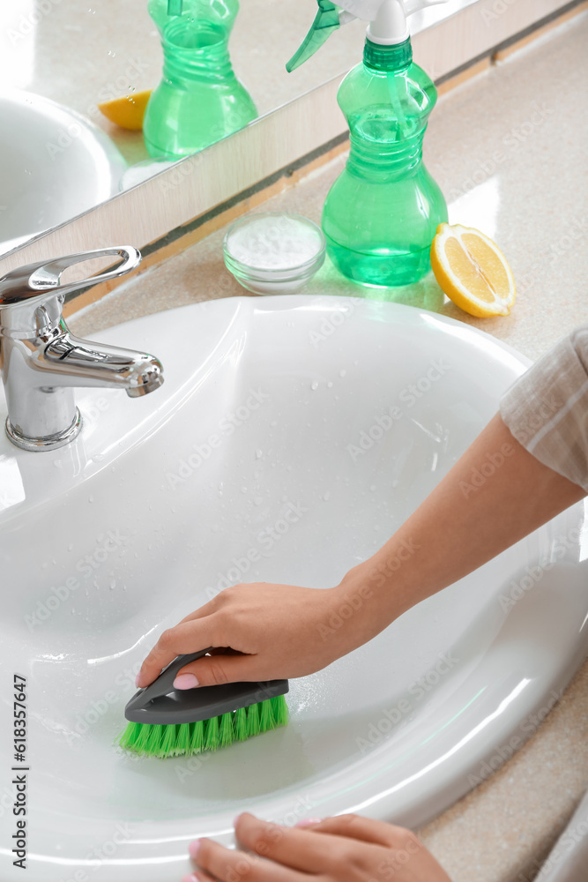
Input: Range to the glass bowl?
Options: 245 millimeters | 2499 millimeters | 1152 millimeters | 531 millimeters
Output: 1152 millimeters
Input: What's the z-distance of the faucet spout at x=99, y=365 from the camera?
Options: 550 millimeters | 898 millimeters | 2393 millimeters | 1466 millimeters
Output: 898 millimeters
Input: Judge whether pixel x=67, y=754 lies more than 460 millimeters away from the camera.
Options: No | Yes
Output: Yes
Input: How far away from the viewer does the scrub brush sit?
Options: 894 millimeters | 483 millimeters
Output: 894 millimeters
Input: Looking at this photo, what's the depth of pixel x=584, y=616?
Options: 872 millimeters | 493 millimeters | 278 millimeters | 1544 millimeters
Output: 872 millimeters
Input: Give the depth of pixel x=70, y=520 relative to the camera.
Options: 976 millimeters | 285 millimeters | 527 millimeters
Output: 976 millimeters
